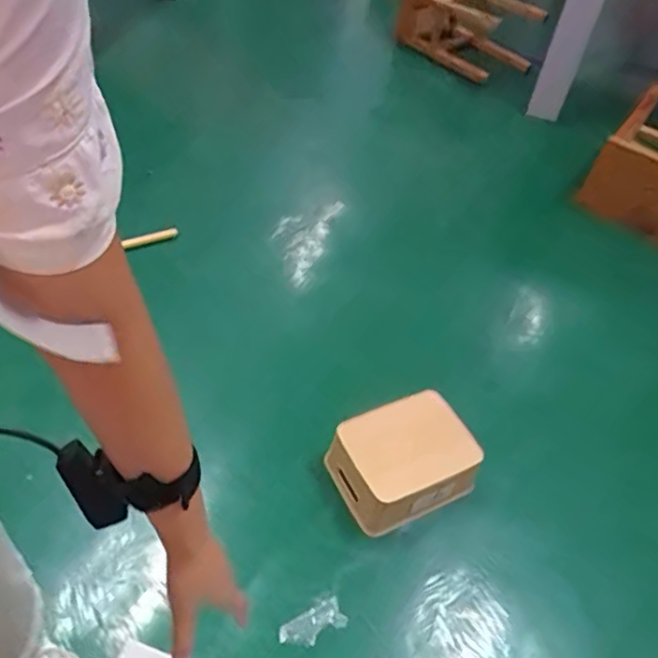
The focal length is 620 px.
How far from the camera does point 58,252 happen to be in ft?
0.994

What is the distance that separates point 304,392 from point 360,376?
0.523ft

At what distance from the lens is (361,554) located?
1.073m

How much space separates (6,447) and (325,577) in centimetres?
57.9

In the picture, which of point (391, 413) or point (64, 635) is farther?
point (391, 413)

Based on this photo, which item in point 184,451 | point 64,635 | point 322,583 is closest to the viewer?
point 184,451

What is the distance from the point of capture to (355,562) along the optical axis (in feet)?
3.473

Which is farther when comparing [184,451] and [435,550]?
[435,550]

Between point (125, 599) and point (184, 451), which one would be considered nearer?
point (184, 451)

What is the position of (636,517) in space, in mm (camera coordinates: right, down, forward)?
(647, 397, 1312)

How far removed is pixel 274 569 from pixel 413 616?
0.237 m

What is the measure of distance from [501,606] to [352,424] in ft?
1.263

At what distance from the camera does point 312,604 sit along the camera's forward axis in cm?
99.7

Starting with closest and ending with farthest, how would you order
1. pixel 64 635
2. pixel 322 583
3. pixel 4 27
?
pixel 4 27 → pixel 64 635 → pixel 322 583

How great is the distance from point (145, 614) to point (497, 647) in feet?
1.815

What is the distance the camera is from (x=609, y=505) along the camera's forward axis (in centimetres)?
130.8

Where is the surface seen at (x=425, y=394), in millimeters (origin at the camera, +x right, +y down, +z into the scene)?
(183, 125, 1179)

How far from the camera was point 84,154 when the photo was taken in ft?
0.953

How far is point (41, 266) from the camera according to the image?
307mm

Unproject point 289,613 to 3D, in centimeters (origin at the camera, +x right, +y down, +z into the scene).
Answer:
(-6.3, 44.8, 98.0)

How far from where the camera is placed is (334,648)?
96.2cm

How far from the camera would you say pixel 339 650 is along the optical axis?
3.154 ft

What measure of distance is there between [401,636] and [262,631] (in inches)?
8.60
